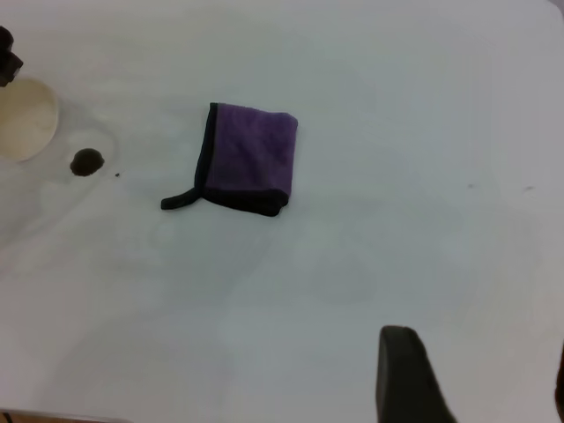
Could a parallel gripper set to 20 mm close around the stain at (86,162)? no
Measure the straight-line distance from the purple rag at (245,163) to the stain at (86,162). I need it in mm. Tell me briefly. My estimate is 172 mm.
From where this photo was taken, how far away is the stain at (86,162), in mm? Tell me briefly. 582 mm, roughly.
